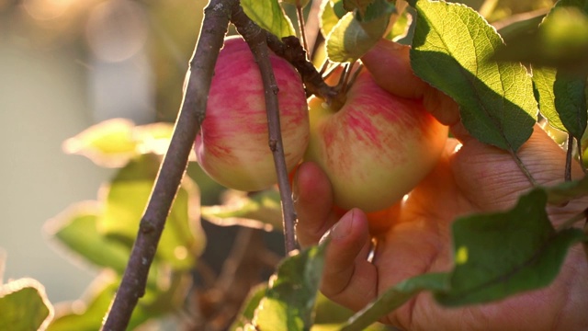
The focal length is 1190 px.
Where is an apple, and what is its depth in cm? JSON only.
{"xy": [247, 120], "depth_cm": 57.0}
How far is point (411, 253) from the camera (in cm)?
67.2
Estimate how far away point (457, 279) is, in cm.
41.9
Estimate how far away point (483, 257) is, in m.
0.429
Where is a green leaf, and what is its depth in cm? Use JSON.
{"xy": [506, 253], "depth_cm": 43.8}
